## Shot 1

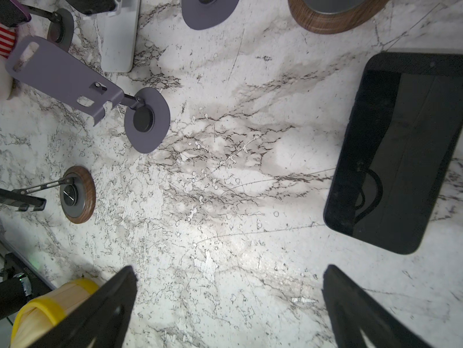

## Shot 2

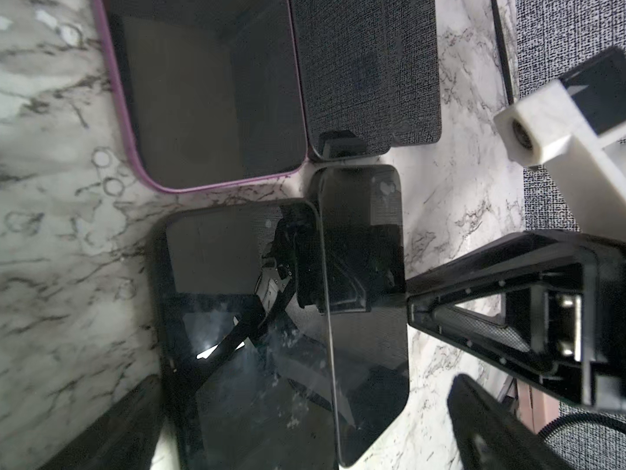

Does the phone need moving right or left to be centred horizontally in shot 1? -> left
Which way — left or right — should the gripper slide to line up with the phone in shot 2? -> left
